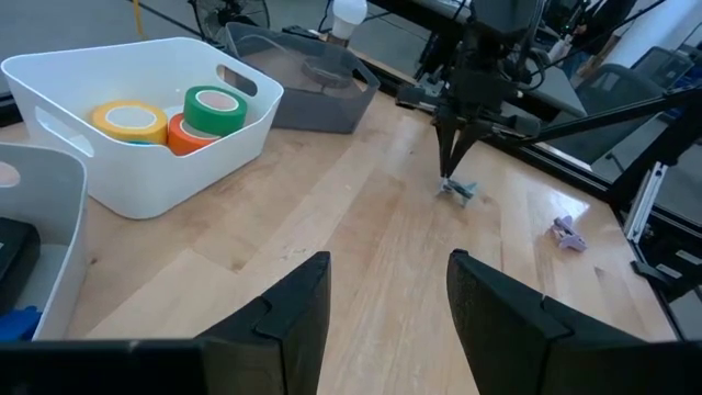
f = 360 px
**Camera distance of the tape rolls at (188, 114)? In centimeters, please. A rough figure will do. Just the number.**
34

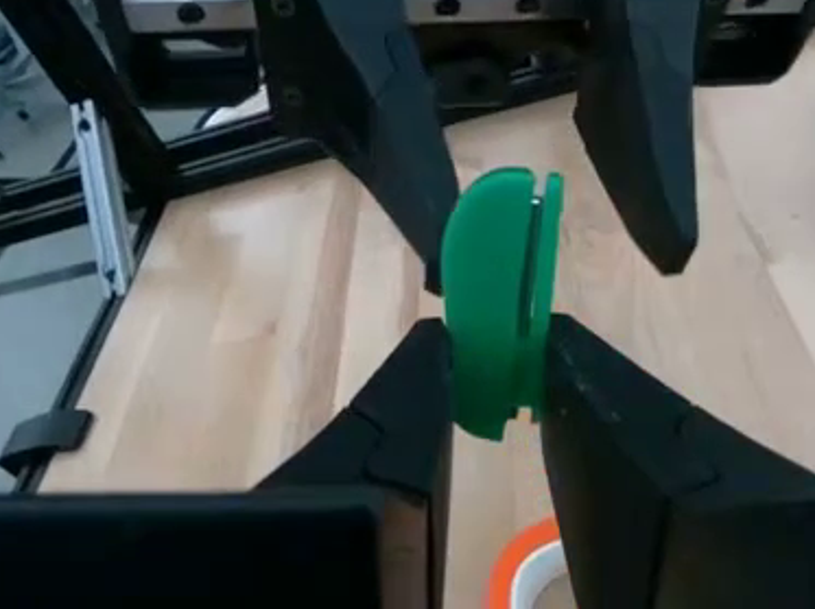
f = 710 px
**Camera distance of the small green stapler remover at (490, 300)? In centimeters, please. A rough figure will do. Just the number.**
10

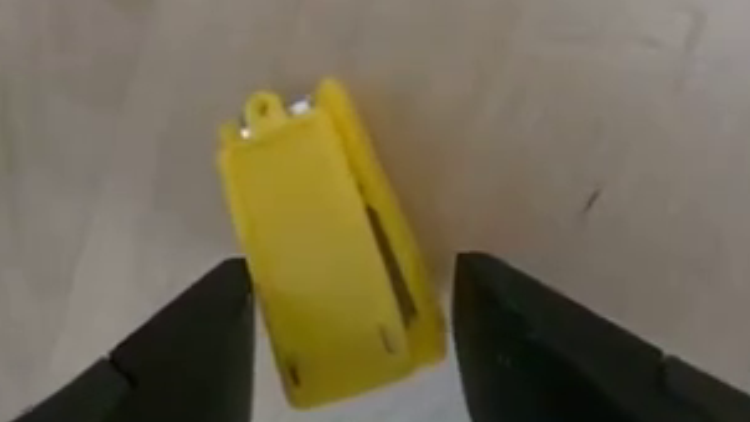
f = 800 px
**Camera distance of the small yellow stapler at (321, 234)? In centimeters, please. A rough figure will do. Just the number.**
10

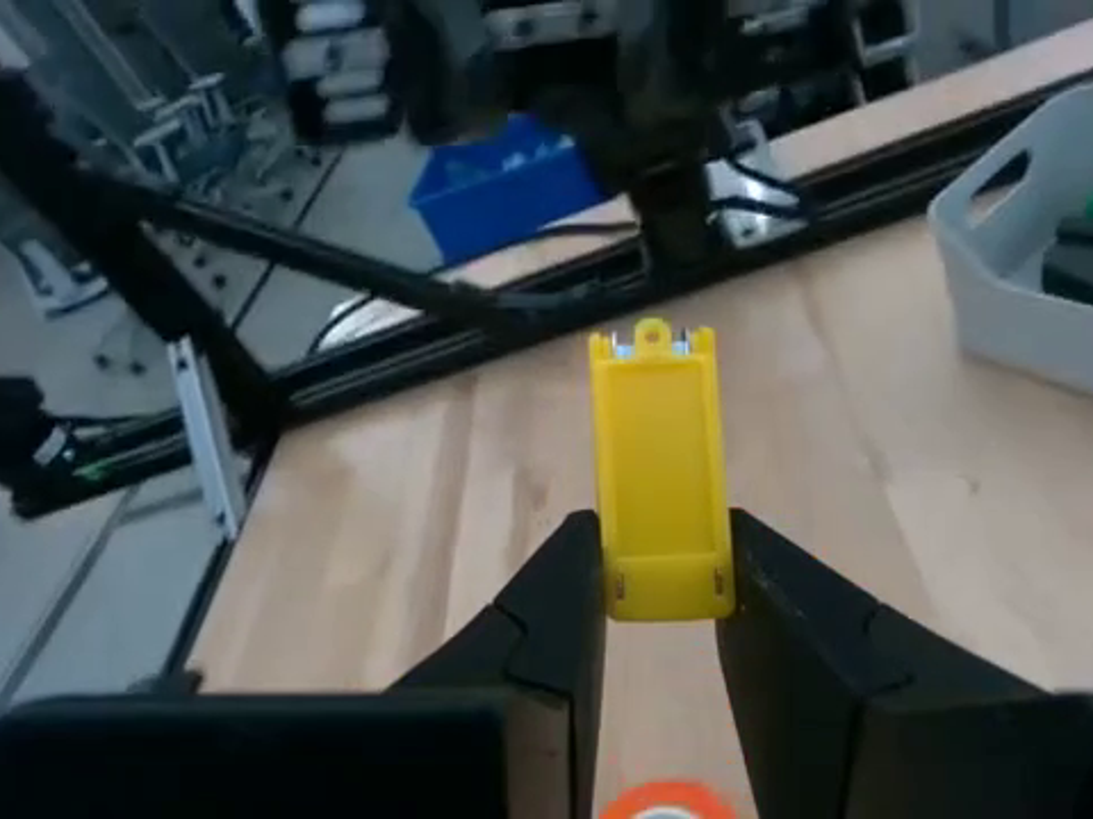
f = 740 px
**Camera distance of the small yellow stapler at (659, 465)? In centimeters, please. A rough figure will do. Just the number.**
9

